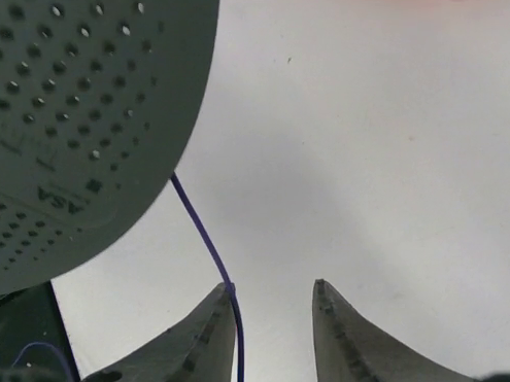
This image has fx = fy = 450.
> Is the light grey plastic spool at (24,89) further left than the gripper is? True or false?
True
